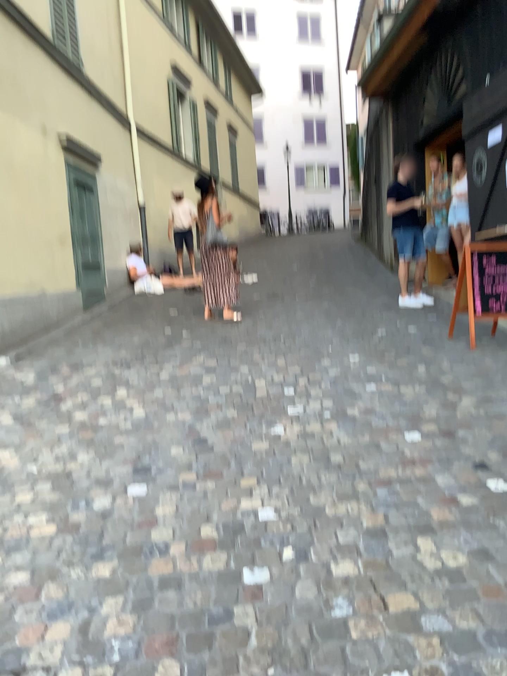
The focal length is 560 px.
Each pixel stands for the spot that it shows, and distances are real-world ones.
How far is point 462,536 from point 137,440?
183 cm

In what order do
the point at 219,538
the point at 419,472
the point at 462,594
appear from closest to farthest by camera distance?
1. the point at 462,594
2. the point at 219,538
3. the point at 419,472

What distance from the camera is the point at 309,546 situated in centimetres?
221

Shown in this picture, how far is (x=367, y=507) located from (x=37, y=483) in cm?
164

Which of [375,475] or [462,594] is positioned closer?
[462,594]

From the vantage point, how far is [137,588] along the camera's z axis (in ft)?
6.59

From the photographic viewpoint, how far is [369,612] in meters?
1.83

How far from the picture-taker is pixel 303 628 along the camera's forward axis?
1.74 m

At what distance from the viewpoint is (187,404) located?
375 centimetres

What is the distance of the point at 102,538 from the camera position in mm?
2322

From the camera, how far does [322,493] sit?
2598 mm

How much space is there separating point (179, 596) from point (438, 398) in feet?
7.46

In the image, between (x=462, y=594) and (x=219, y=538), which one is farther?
(x=219, y=538)

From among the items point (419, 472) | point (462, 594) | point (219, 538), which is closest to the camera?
point (462, 594)

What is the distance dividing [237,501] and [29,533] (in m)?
0.90

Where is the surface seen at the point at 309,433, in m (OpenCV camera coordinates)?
(0.33, 0.59, 3.25)

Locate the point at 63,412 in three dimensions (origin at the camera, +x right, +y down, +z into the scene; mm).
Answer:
(-1262, 543, 3750)

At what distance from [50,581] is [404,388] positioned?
2553mm

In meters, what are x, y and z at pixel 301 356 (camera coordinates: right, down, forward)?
(0.39, 0.21, 4.50)

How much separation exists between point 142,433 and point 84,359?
1.49 meters

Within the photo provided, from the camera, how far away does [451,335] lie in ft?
15.8

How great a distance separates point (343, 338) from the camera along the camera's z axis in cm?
494
